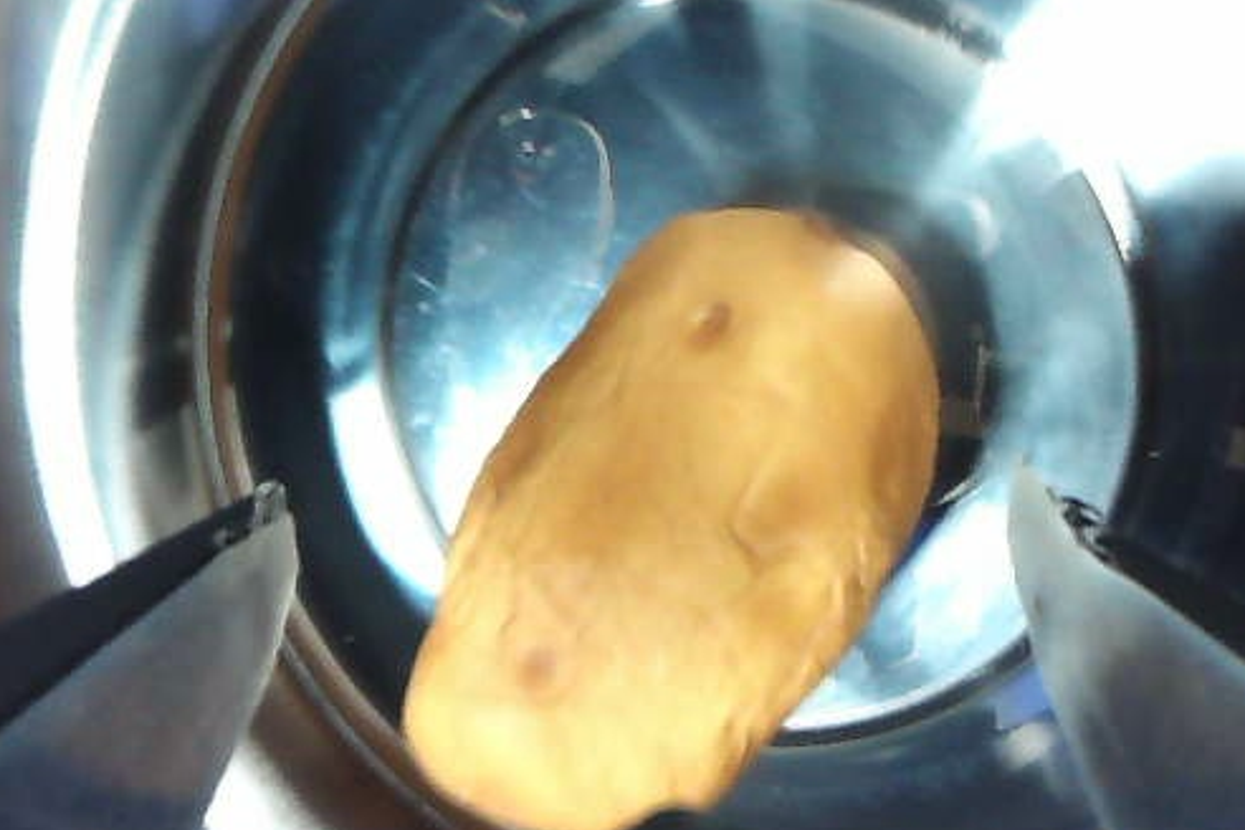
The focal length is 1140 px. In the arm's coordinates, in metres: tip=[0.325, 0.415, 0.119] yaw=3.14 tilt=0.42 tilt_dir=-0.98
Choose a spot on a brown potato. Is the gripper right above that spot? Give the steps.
Brown potato: at (689, 504)
Spot straight below the gripper: (657, 517)
Error right in the picture ≈ 0.004 m
Error up in the picture ≈ 0.001 m
Picture right, in the arm's axes = (cos(yaw), sin(yaw)) = (cos(3.14), sin(3.14)) = (-1.000, 0.002)
Picture up, in the arm's axes = (-sin(yaw), cos(yaw)) = (-0.002, -1.000)
Move = error right × picture right + error up × picture up = 0.004 × (-1.000, 0.002) + 0.001 × (-0.002, -1.000) = (-0.004, -0.001) m
Target = tip + move = (0.325, 0.415) + (-0.004, -0.001) = (0.321, 0.414) m
Distance to move = √((-0.004)² + (-0.001)²) = 0.004 m
Lined up (within 0.02 m)? 0.004 < 0.02, so yes
